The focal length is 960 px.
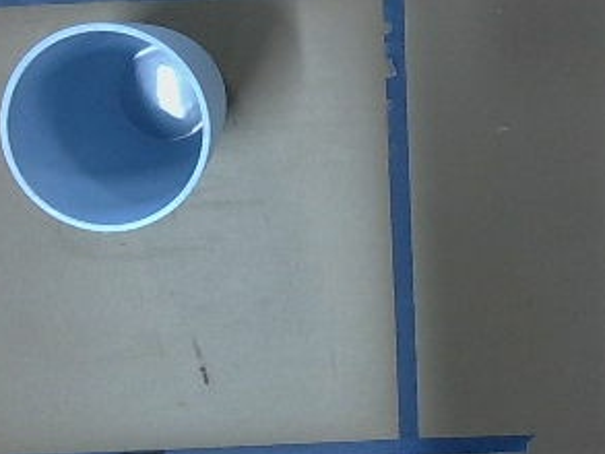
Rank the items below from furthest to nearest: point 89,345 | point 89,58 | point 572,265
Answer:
point 89,345 > point 572,265 > point 89,58

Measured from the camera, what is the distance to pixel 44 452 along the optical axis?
0.518m

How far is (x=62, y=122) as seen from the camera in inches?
16.58

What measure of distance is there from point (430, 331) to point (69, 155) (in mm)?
196

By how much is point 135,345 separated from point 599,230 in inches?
9.42

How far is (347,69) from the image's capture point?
452mm

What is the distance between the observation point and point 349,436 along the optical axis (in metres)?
0.504

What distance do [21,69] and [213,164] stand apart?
12.8 centimetres

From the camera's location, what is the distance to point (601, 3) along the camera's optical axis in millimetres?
434

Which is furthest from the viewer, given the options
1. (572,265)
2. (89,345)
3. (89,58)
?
(89,345)

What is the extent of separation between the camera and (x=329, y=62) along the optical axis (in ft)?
1.483

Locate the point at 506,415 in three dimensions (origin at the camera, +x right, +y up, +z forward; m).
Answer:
(0.105, -0.096, 0.494)

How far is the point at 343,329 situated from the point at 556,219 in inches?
4.70

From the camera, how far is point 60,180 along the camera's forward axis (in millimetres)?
406

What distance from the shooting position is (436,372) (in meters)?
0.491

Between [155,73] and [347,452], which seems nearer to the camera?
[155,73]

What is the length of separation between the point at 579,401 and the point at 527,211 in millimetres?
104

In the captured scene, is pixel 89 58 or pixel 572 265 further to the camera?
pixel 572 265

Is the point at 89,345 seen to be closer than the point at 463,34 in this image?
No

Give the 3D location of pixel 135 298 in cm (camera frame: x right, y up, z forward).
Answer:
(-8.3, -3.5, 49.2)

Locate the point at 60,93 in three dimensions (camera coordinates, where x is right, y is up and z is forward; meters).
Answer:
(-0.104, 0.058, 0.419)

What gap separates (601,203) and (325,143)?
0.139m

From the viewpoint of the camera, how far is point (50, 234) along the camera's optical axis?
486mm
